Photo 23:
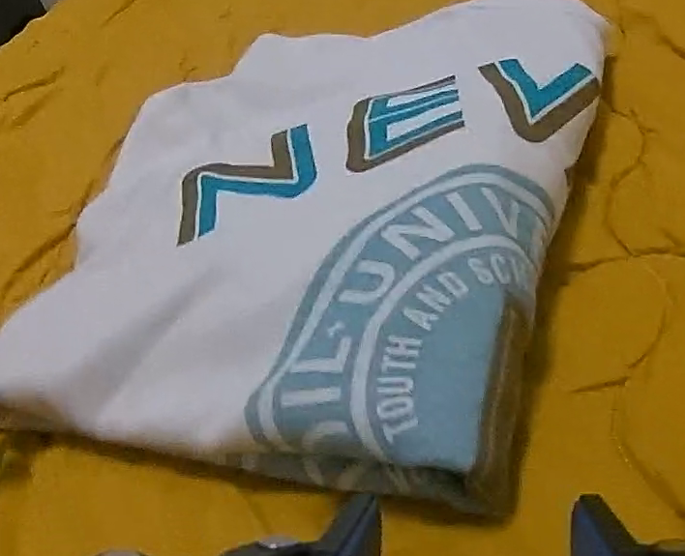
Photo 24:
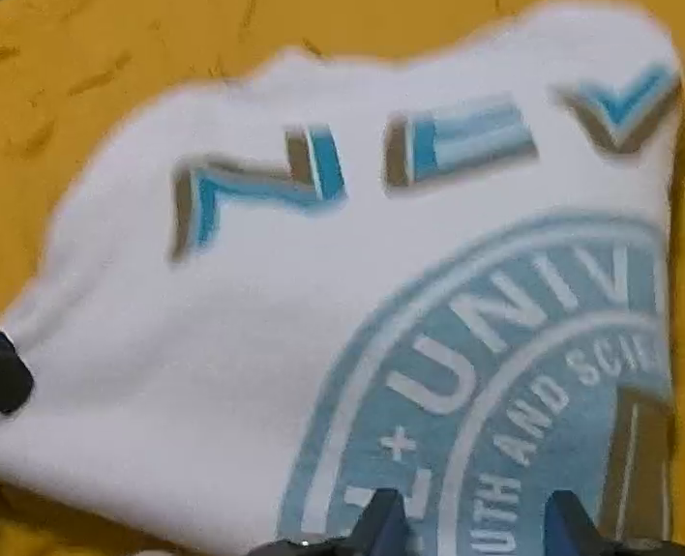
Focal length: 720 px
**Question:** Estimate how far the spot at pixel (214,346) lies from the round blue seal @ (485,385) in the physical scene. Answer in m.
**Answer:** 0.082

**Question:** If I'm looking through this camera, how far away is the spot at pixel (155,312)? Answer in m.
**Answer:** 0.229

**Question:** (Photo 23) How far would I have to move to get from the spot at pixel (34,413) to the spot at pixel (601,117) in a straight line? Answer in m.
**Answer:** 0.275

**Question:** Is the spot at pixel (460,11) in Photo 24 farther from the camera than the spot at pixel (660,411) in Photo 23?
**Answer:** Yes.

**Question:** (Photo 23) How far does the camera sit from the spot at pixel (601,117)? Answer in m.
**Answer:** 0.314

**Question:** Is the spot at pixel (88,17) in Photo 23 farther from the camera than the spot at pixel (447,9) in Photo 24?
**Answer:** Yes.

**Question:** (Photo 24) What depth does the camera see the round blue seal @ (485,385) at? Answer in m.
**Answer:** 0.170

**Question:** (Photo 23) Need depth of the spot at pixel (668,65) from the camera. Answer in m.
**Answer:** 0.330

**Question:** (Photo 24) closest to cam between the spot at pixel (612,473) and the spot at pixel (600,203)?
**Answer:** spot at pixel (612,473)

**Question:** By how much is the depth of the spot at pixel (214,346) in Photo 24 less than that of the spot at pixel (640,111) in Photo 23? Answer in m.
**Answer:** 0.099

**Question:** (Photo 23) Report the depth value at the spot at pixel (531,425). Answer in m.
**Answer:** 0.206

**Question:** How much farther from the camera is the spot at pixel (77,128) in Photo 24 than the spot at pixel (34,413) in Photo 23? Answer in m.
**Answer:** 0.226

